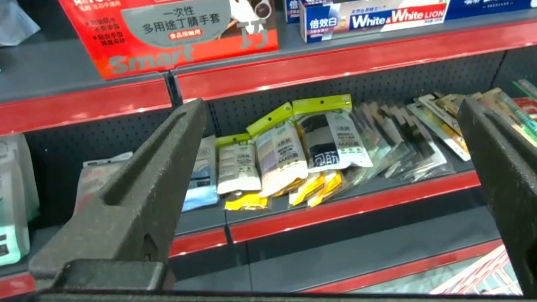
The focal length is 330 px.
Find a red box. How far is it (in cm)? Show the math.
Pixel: (167, 11)
Opposite edges: (73, 25), (273, 0)
Apparent size = √((273 − 73)² + (25 − 0)²) = 202 px
Physical size ≈ 22.8 cm
Distance = focal length × physical size ÷ apparent size = 330 × 22.8 ÷ 202 = 37.2 cm
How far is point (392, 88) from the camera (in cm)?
92.6
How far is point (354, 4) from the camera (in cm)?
44.5
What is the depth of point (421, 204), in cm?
107.0
